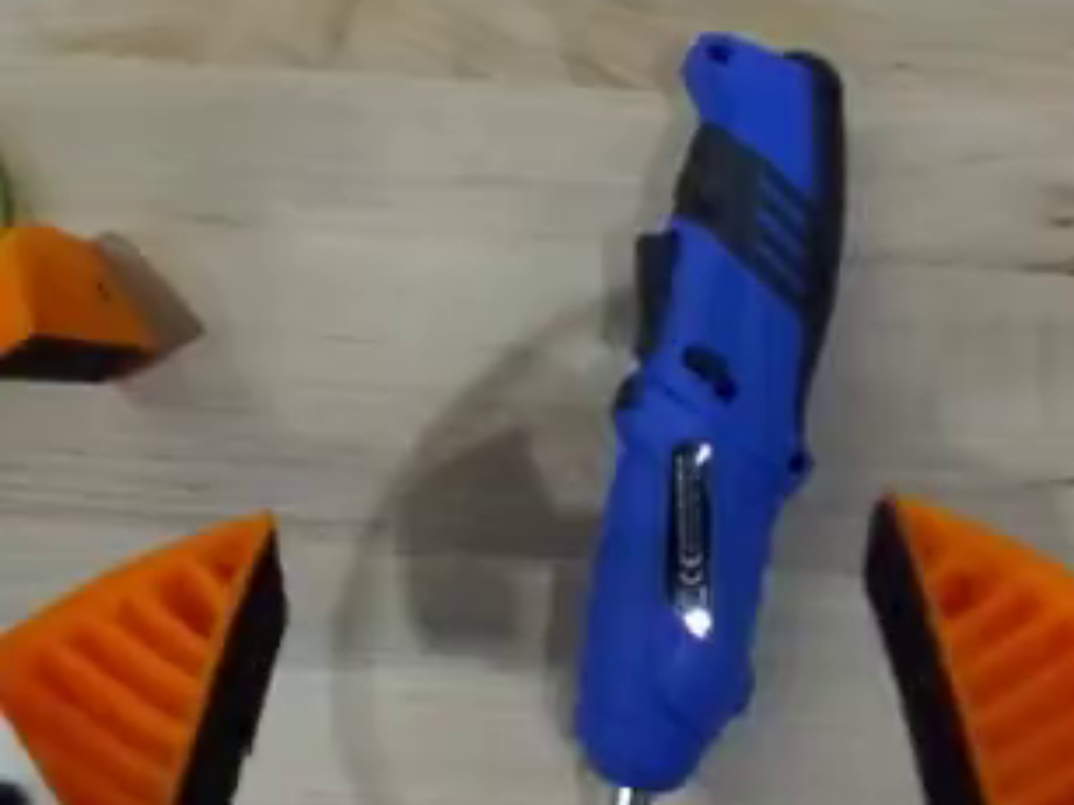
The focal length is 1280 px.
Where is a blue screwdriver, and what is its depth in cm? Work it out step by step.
Position in the image: (736, 264)
Endpoints: (660, 791), (768, 50)
Size in pixels = sqrt((768 - 660)**2 + (791 - 50)**2) = 749 px
Real size ~ 20.1 cm
Depth = focal length * real size / size in pixels = 1280 * 20.1 / 749 = 34.3 cm
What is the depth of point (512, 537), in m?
0.382
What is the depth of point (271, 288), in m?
0.378
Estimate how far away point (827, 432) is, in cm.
38.0
